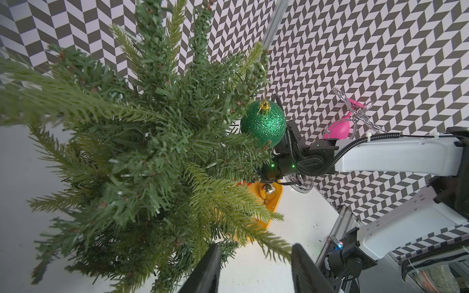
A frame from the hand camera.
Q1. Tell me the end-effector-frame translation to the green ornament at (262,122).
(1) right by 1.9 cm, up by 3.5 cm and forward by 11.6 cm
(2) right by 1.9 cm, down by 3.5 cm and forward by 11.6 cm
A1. 1

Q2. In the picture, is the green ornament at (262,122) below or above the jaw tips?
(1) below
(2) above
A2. 2

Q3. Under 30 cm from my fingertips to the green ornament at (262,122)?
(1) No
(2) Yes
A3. 2

